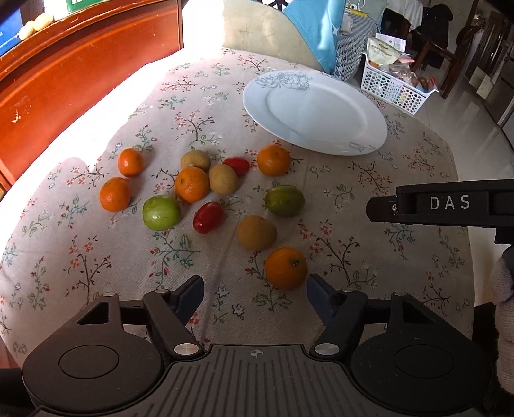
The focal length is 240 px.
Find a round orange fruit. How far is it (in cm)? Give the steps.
Position in the image: (191, 181)
Opposite edges: (190, 166), (193, 202)
Size in the image = sqrt((193 - 190)^2 + (202 - 166)^2) = 36 px
Real size ≈ 3.2 cm
Distance from the camera = focal length * real size / size in the image = 240 * 3.2 / 36 = 21.3 cm
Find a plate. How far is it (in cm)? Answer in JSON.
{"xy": [316, 112], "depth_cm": 30.1}
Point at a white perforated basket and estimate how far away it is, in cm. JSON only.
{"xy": [377, 83], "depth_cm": 99.2}
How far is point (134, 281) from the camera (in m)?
0.169
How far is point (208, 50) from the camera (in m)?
0.392
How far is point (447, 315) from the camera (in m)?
0.170
